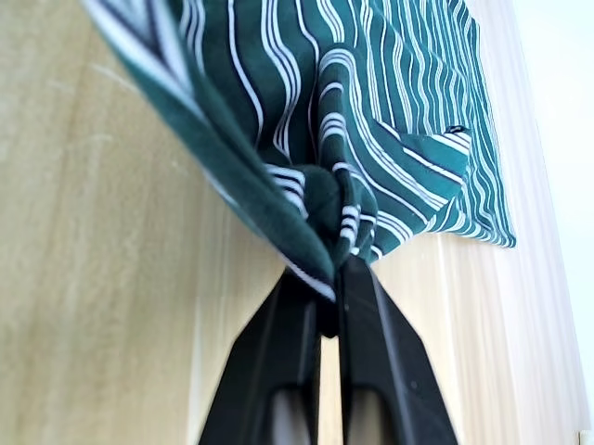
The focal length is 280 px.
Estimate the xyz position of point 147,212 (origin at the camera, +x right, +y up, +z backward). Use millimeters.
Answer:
(-55, 9, -100)

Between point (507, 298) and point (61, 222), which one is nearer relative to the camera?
point (61, 222)

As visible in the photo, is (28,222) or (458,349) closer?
(28,222)

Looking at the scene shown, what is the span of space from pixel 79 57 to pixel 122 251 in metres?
0.069

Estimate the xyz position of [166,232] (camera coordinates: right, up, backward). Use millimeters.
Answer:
(-49, 2, -103)

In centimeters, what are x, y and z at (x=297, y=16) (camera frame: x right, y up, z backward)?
(-0.2, 10.8, -13.7)

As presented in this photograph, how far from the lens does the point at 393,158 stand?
0.166m

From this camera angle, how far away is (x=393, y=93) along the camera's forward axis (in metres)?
0.187

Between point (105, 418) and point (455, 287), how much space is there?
25.5 centimetres

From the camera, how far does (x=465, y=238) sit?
0.276 meters

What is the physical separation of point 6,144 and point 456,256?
291 millimetres

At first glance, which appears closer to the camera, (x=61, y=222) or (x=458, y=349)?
(x=61, y=222)

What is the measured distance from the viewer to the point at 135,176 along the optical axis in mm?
100

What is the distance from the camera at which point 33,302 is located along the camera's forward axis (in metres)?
0.079

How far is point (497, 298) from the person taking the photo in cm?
30.9

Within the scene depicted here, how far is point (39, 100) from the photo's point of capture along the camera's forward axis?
8.6 centimetres

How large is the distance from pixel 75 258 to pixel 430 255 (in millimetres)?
221

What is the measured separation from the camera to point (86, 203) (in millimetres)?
91

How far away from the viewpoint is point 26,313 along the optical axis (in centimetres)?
7.8

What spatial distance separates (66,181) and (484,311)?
0.335 meters

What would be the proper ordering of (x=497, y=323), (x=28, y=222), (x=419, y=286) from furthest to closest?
(x=497, y=323) > (x=419, y=286) > (x=28, y=222)

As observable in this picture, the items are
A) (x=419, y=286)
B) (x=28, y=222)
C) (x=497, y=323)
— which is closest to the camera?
(x=28, y=222)

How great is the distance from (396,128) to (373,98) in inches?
1.02
